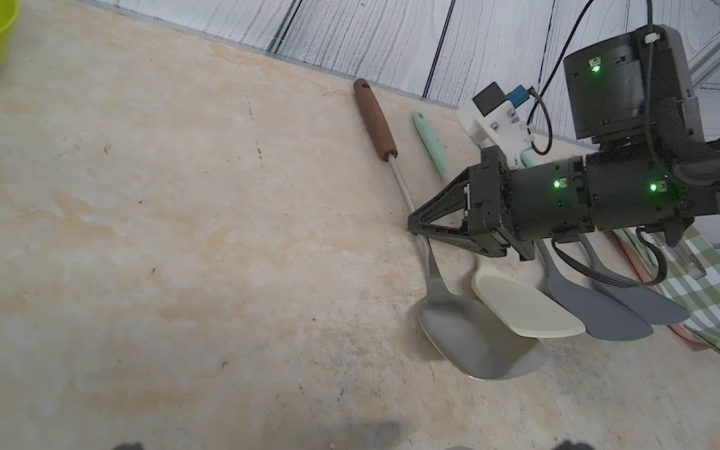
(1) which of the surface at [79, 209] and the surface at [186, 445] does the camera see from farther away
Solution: Given the surface at [79, 209] and the surface at [186, 445], the farther one from the lens is the surface at [79, 209].
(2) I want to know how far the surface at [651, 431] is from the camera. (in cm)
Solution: The camera's distance to the surface at [651, 431] comes out to 42.2 cm.
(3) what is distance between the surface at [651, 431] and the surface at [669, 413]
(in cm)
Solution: A string stretched from the surface at [651, 431] to the surface at [669, 413] would measure 4.6 cm.
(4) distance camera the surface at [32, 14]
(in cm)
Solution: The surface at [32, 14] sits 35.4 cm from the camera.
